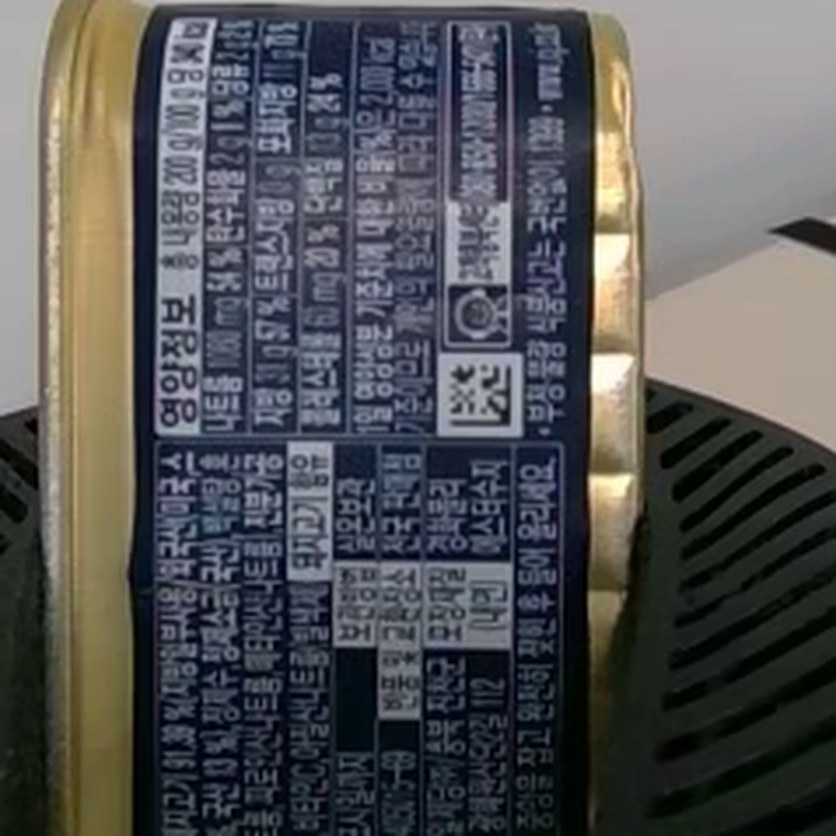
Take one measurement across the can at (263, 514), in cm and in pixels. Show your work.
Physical size ≈ 4.5 cm
Endpoints: (43, 514), (638, 514)
Size in pixels = 638 − 43 = 595 px
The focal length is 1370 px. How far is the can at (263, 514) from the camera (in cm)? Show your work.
Distance from the camera = focal length × physical size / size in pixels = 1370 × 4.5 / 595 = 10.4 cm
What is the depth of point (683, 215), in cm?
63.0
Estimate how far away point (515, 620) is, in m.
0.104
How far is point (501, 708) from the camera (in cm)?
10.4
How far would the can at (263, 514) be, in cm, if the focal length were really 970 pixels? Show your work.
Distance from the camera = focal length × physical size / size in pixels = 970 × 4.5 / 595 = 7.3 cm
